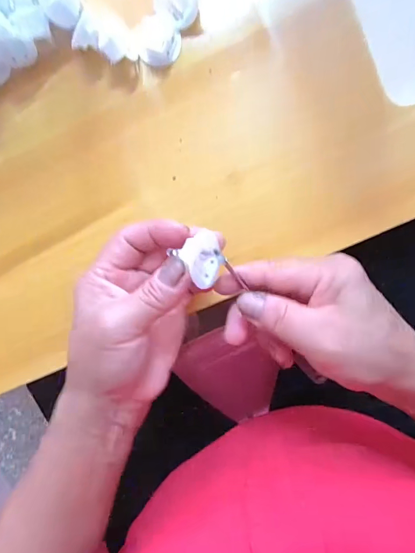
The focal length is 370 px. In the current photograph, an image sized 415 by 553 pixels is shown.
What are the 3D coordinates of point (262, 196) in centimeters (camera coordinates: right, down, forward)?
(4.2, -6.1, 29.4)

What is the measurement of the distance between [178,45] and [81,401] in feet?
0.873

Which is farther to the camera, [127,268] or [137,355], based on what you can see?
[127,268]

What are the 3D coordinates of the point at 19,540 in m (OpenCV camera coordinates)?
(-0.126, 0.176, 0.235)

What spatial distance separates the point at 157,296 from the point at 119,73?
0.198m

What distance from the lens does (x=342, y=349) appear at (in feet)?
0.633

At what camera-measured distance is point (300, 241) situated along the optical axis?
29.4 centimetres

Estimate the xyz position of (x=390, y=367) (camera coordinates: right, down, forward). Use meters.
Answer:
(0.096, 0.049, 0.195)

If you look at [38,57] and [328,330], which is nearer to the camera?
[328,330]

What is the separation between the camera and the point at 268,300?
22.1cm

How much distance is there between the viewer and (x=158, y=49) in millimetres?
298

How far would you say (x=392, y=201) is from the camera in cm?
28.0

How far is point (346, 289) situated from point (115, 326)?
4.98 inches

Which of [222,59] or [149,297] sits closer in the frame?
[149,297]

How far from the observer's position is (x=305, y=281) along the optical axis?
0.708 feet

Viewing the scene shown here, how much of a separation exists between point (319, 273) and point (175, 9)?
22.3 centimetres

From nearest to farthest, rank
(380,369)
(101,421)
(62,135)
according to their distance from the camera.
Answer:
1. (380,369)
2. (101,421)
3. (62,135)

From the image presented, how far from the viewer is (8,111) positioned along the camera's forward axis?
31.6 centimetres

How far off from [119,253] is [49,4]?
0.194 meters

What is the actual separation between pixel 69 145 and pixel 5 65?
0.076 metres

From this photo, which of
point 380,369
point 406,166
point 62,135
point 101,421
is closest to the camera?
point 380,369

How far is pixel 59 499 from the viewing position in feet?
0.769

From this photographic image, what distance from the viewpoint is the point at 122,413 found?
226mm
